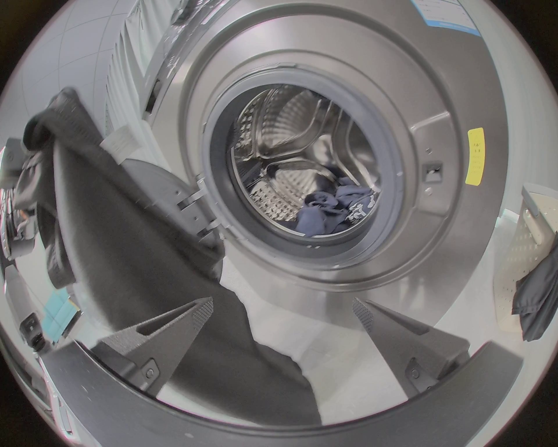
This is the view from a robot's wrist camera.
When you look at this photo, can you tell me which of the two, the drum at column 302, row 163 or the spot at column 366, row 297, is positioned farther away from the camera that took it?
the drum at column 302, row 163
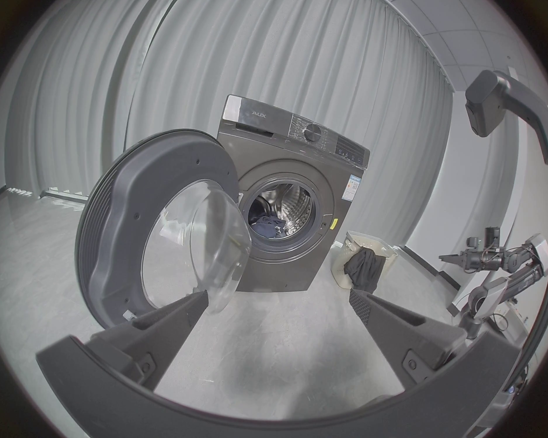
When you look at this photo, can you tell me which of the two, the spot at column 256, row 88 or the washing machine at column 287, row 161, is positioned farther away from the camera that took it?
the spot at column 256, row 88
